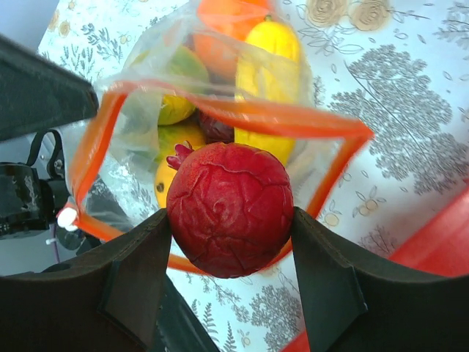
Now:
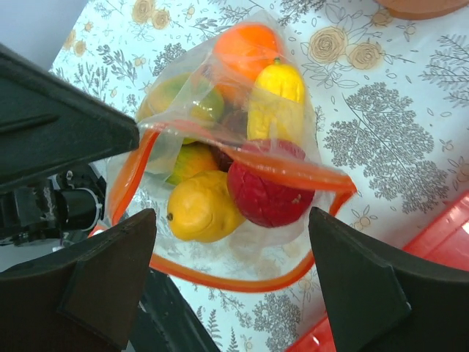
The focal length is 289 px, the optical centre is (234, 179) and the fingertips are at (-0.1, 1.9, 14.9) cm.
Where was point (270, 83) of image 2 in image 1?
[261, 39]
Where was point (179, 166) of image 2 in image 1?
[165, 147]
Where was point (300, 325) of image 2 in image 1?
[301, 319]
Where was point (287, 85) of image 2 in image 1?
[281, 41]
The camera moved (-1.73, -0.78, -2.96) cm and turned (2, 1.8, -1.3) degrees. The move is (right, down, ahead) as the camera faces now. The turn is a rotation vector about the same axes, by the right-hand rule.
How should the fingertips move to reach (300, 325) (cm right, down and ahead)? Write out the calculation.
In image 1: (301, 319)
Lens distortion: small
Corrected for the turn = (301, 319) rotated by (-2, -1.8, 1.3) degrees = (289, 332)
Parallax in x = 289 - 300 = -11 px
Pixels from centre = 289 - 234 = 55 px
Depth = (focal length × move right - pixels from centre × move ahead) / parallax = (289 × (-1.73) - 55 × (-2.96)) / (-11) = (-499.97 - (-162.8)) / (-11) = -337.17 / (-11) = 30.7 cm
Right of the camera ≈ 7.1 cm
Down from the camera ≈ 15.7 cm
Offset = (right, down, depth) - fingertips = (7.1, 15.7, 30.7) - (-0.1, 1.9, 14.9) = (7.2, 13.8, 15.8) cm
Between the fingers? no
